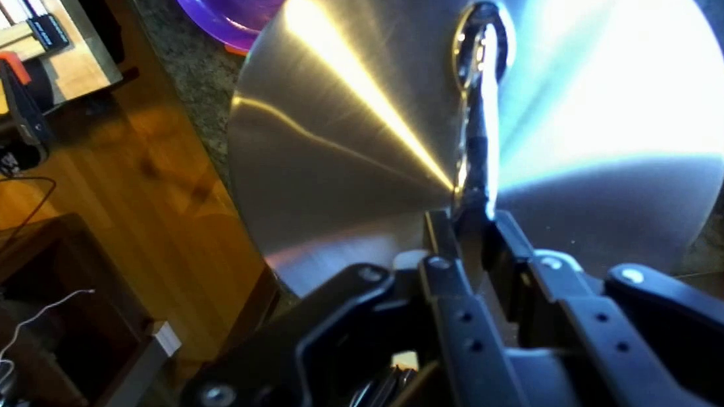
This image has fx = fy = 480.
1. I'd like the distance from the camera to the chrome handle seen at (x=478, y=128). Answer in a sentence.
It's 16 cm away.
2. How far does the camera sit from pixel (x=147, y=317)? Tell me briefly.
Approximately 218 cm.
3. Please determine whether pixel (x=665, y=305) is closer to the camera than pixel (x=129, y=190).
yes
4. Give the depth of pixel (x=126, y=379) relative to the camera. Answer in a sentence.
Its depth is about 201 cm.
5. Quick one: depth of pixel (x=108, y=326)? Tell me briefly.
Depth: 208 cm.
6. The chrome handle seen at (x=478, y=128) from pixel (x=129, y=190), distance? Answer in a sentence.
I get 188 cm.
